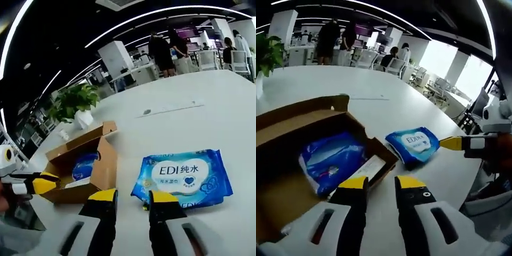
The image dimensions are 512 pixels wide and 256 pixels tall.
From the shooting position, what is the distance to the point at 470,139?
0.538ft

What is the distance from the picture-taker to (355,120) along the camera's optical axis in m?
0.226

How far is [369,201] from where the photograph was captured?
0.193 meters

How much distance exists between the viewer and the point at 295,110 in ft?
0.846

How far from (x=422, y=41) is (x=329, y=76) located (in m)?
6.096

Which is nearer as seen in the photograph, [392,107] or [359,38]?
[392,107]

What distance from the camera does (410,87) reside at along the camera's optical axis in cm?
96.5

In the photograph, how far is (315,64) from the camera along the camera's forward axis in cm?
210.2

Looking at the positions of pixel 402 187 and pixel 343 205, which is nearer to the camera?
pixel 343 205

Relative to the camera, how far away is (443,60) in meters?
3.955

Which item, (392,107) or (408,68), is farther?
(408,68)

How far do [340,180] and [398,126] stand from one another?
0.297 m

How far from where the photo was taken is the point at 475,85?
3263mm

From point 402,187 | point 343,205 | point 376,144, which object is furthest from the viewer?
point 376,144

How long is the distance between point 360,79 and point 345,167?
641mm

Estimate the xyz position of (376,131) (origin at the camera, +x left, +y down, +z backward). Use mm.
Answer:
(25, 11, -362)

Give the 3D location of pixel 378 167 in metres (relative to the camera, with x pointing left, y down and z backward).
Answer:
(0.009, 0.071, -0.192)

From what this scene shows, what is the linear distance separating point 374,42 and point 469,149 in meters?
4.186

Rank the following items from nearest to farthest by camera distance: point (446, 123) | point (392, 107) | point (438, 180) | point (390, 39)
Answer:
point (438, 180) < point (392, 107) < point (446, 123) < point (390, 39)

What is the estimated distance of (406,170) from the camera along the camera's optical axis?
283 mm

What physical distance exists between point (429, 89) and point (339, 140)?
4.332m

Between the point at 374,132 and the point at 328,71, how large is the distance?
62.5cm

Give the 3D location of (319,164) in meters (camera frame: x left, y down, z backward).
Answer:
(0.108, 0.062, -0.161)
